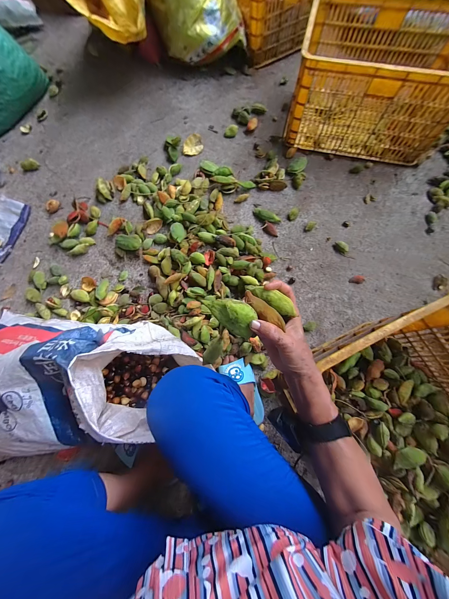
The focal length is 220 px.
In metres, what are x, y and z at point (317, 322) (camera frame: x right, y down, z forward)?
(0.337, 0.084, 0.789)

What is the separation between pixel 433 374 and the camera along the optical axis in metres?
0.636

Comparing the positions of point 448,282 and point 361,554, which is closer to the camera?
point 361,554

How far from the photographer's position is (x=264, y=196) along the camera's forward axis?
3.100ft

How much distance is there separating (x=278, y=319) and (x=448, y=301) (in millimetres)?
424

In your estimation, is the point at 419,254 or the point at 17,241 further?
the point at 17,241

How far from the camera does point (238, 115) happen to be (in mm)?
1065

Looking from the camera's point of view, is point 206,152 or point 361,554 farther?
point 206,152

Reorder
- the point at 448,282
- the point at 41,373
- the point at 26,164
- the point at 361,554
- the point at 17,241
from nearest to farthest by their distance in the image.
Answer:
1. the point at 361,554
2. the point at 41,373
3. the point at 448,282
4. the point at 17,241
5. the point at 26,164

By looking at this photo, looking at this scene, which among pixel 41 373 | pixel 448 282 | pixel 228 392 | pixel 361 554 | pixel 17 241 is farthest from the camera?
pixel 17 241

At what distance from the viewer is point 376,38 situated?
0.913 metres

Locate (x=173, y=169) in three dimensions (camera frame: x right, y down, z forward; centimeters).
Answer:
(-22.6, -57.2, 95.3)

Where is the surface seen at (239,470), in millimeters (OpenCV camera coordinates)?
(20, 237, 300)

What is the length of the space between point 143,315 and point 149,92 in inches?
47.42

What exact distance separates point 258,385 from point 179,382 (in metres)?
0.485

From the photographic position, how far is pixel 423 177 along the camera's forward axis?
94.5cm

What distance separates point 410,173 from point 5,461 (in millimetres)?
1903

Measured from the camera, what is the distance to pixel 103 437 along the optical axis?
408 mm

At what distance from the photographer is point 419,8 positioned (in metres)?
0.814

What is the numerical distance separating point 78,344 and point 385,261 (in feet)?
3.533

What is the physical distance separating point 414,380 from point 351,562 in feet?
1.896

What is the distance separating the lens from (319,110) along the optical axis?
856 mm

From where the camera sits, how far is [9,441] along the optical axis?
1.900ft
